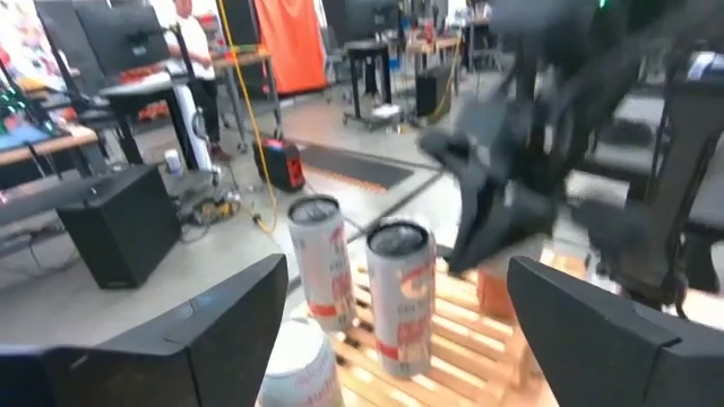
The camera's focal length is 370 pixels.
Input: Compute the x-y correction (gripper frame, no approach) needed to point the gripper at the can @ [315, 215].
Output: left 6.1 centimeters, then down 7.8 centimeters
